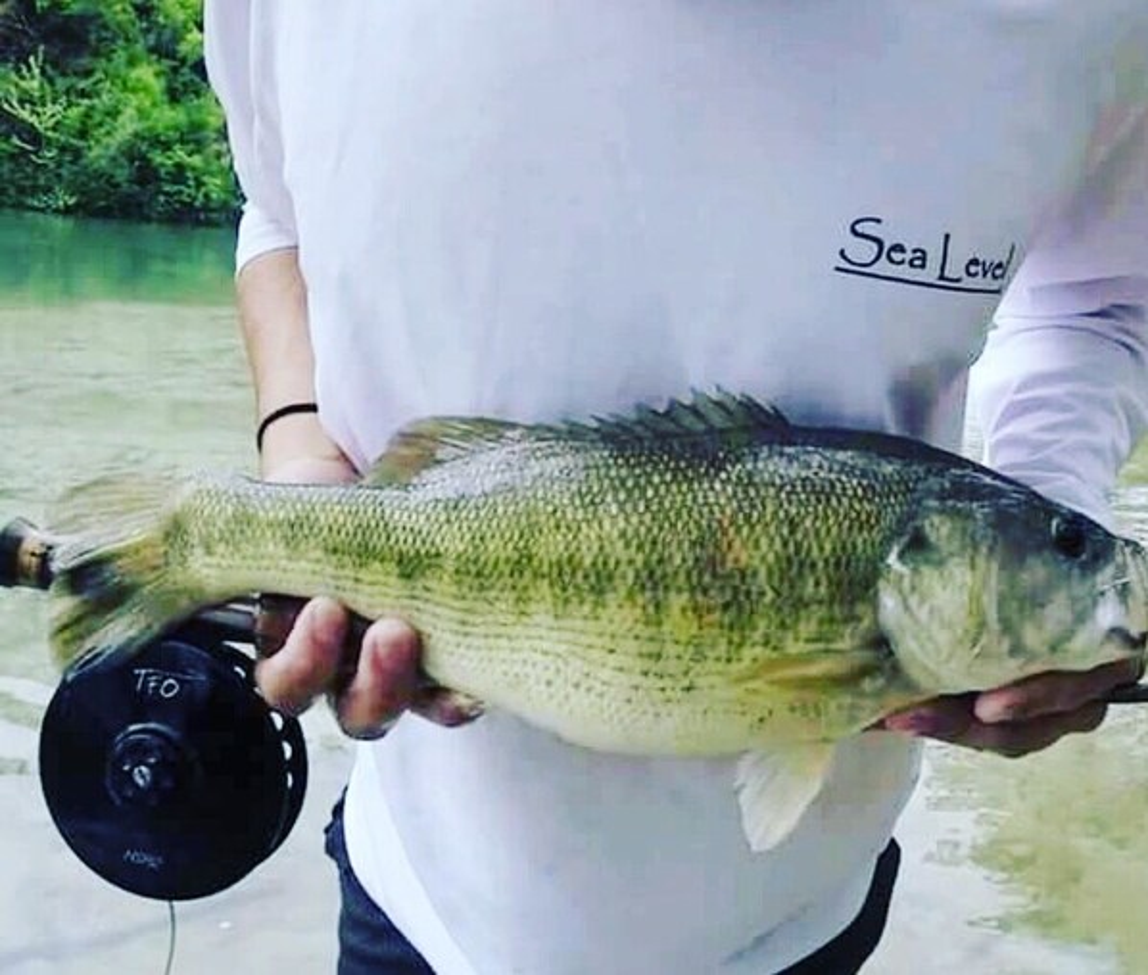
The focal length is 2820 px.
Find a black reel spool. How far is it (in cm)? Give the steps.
Location: (171, 764)
Endpoints: (114, 649), (225, 887)
Span in the image = √((225 - 114)² + (887 - 649)²) = 263 px
True span ≈ 9.3 cm
Distance = focal length · true span / span in the image = 2820 · 9.3 / 263 = 99.7 cm
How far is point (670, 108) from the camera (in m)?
0.812
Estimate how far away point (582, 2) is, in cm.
81.4
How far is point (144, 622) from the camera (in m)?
0.861
